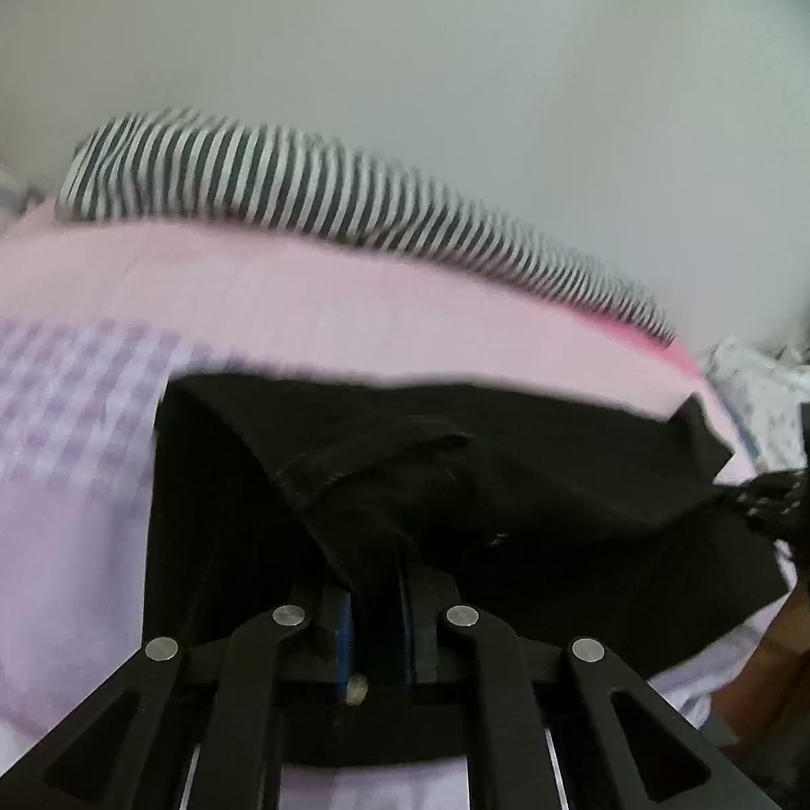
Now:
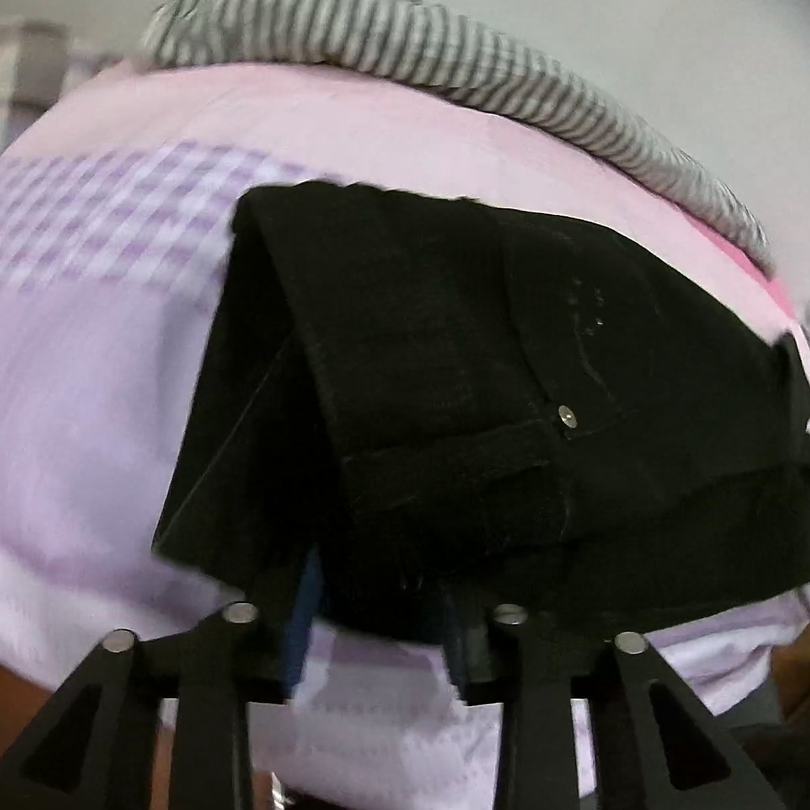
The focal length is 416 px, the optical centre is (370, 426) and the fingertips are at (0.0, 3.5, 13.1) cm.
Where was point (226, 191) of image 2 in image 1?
[145, 386]
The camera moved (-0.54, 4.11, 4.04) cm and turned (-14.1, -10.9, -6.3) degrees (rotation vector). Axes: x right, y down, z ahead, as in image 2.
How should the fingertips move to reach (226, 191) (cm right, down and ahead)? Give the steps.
Match in image 1: (145, 386)
Lens distortion: too large to triangulate
Depth ≈ 21.8 cm
Right of the camera ≈ -8.9 cm
Down from the camera ≈ -14.6 cm
From the fingertips = (right, down, depth) - fingertips = (-8.9, -14.6, 21.8) - (0.0, 3.5, 13.1) = (-8.9, -18.1, 8.7) cm
Between the fingers? no
